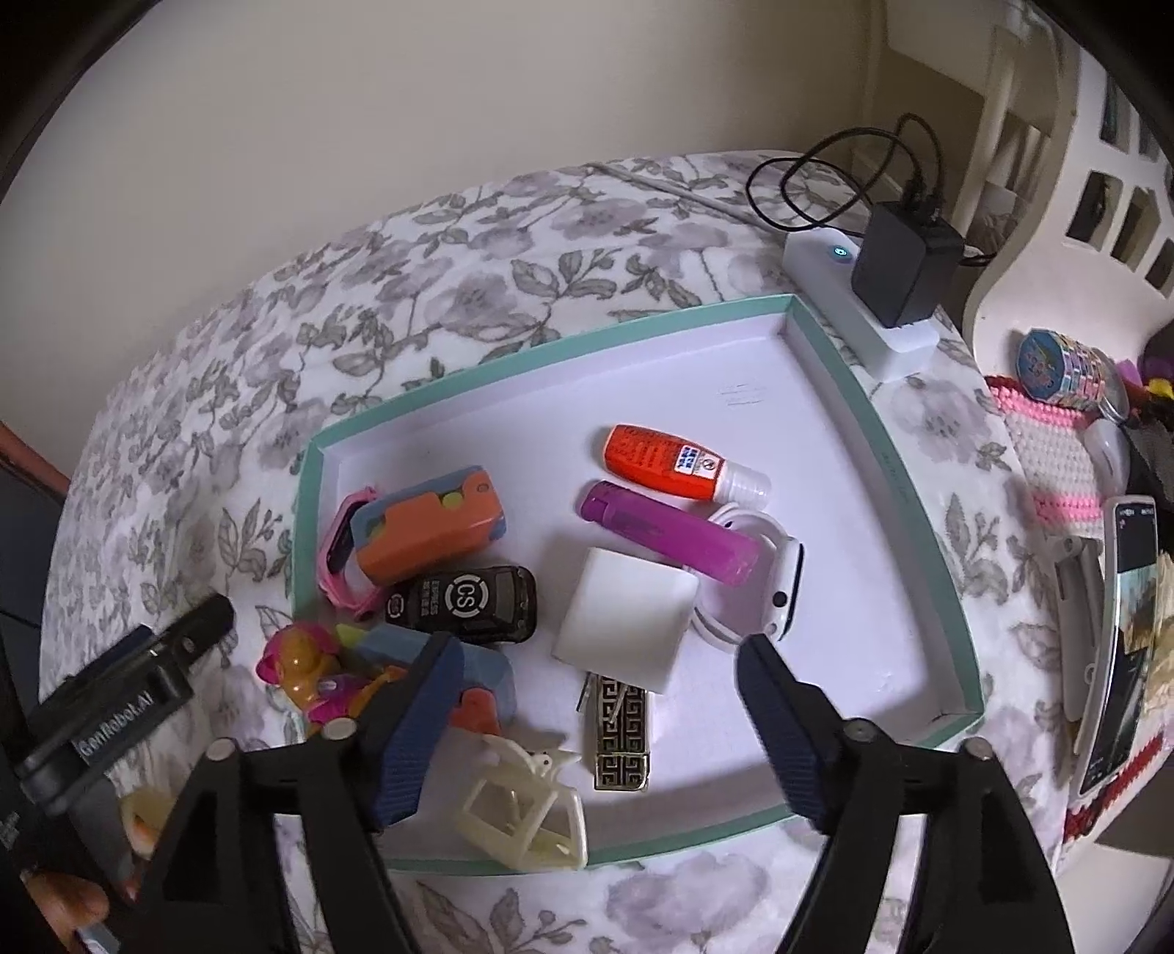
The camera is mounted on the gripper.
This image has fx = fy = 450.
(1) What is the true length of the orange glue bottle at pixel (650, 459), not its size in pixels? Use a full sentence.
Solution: Physically, the orange glue bottle at pixel (650, 459) is about 3.0 inches in length.
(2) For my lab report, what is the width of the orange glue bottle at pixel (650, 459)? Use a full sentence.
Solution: The breadth of the orange glue bottle at pixel (650, 459) is about 0.9 inches.
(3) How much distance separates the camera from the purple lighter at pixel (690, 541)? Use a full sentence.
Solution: The distance from the camera to the purple lighter at pixel (690, 541) comes out to 6.6 inches.
